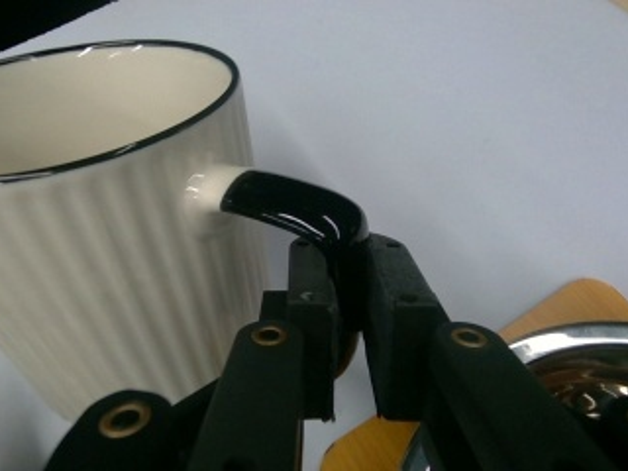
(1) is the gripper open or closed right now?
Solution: closed around the handle
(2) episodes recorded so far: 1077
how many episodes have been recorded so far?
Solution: 1077 episodes
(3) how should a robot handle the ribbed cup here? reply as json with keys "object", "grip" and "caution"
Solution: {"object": "ribbed mug", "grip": "hold it firmly by the handle and keep it upright", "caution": "move slowly and set it down gently, since it could chip or swing"}
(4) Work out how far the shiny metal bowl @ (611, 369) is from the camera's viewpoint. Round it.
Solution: 12 cm.
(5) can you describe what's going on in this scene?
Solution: a black gripper is at the handle of a cream mug with vertical ribs and a dark rim. the surface underneath is pale and plain. in the lower right there's a shiny metal dish-like item on something that looks like wood.
